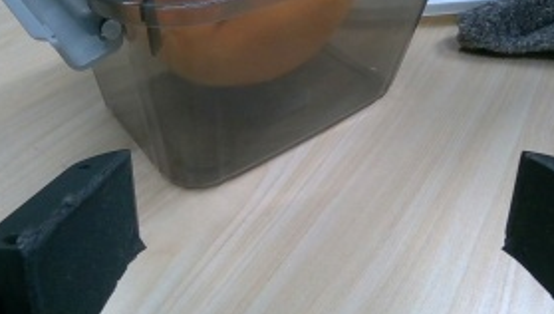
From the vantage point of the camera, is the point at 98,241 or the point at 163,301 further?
the point at 163,301

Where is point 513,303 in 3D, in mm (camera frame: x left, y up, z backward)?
(-121, -74, -219)

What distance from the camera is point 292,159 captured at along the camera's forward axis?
0.282m

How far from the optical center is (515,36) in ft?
1.218

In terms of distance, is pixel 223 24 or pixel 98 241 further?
pixel 223 24

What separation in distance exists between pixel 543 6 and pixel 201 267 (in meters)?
0.361

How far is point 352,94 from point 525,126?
13.8 cm

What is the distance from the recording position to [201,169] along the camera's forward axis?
248mm

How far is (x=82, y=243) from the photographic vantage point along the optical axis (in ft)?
0.241

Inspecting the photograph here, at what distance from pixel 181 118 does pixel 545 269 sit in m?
0.170

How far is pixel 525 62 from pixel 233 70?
30.2cm

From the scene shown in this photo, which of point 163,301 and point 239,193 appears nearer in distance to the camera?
point 163,301

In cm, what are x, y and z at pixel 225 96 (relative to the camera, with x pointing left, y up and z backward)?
(2.6, 3.1, -21.7)

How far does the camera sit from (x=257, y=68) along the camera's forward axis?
0.707ft

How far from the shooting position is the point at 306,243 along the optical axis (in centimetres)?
23.8

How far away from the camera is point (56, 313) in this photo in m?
0.067

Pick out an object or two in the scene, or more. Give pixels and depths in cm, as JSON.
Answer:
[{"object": "grey knitted cloth", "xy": [549, 12], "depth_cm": 37.0}]

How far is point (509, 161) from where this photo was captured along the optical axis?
291mm
